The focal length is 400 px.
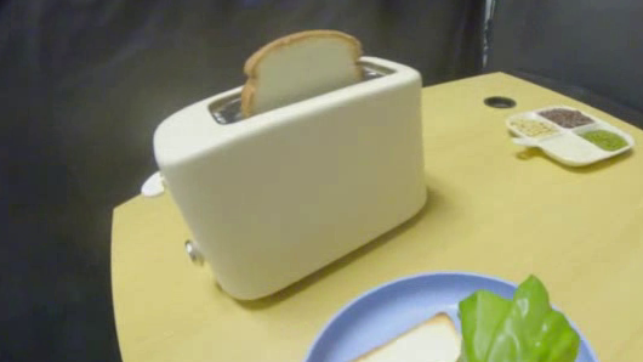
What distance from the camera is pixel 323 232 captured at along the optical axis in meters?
0.34

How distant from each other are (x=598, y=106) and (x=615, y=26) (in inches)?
7.86

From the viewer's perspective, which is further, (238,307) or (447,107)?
(447,107)

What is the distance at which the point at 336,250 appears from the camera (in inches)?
13.91

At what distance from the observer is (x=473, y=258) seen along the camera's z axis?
34.2 cm

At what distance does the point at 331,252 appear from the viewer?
0.35 meters

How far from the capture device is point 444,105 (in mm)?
655

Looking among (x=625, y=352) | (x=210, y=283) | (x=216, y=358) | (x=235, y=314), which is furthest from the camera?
(x=210, y=283)

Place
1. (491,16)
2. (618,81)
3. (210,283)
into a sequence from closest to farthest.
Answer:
(210,283)
(618,81)
(491,16)

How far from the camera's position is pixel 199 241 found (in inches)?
11.91

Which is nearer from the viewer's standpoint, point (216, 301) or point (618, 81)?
point (216, 301)

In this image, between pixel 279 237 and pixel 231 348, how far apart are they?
0.12 metres

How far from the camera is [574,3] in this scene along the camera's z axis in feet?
2.01

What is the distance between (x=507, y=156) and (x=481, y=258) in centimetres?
20.9

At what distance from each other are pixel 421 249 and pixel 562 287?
0.14 meters

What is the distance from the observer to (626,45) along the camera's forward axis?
544mm

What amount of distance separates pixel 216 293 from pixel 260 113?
204 mm

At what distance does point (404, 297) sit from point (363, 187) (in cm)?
10.8

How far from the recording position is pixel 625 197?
1.191 feet

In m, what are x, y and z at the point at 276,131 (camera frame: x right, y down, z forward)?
(-0.033, -0.038, 0.273)

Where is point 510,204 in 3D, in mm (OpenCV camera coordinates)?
(203, 26, 396)

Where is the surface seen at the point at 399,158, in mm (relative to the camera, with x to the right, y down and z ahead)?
(66, -22, 339)
